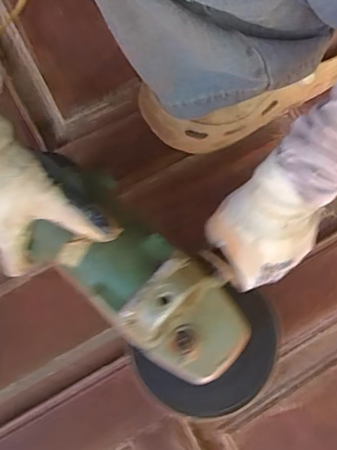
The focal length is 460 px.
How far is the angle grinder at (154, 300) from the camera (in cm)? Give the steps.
Edge pixels: (34, 152), (278, 341)
Actual size ≈ 27.6 cm
Apparent size = √((278 − 34)² + (341 − 152)²) = 309 px
Distance = focal length × actual size ÷ apparent size = 460 × 27.6 ÷ 309 = 41.1 cm
